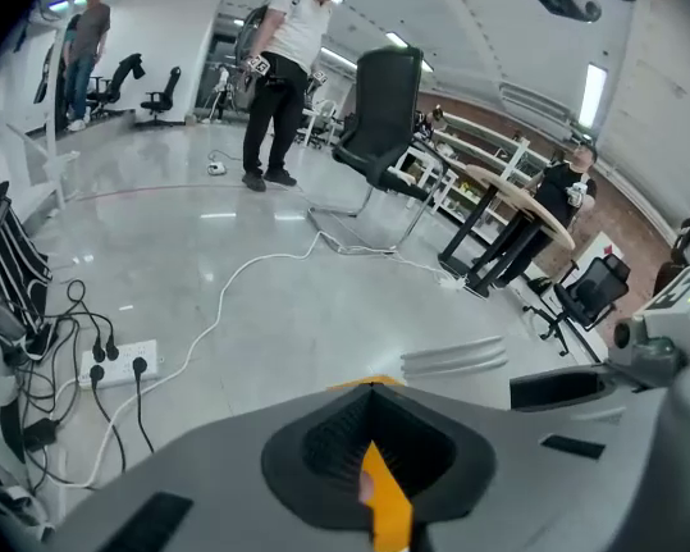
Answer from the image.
Of the point at (475, 318) and the point at (248, 188), the one with the larger depth is the point at (248, 188).
Of the point at (200, 213) and the point at (243, 311), the one with the larger depth is the point at (200, 213).
Of the point at (442, 279) and the point at (210, 237), the one with the larger depth is the point at (442, 279).
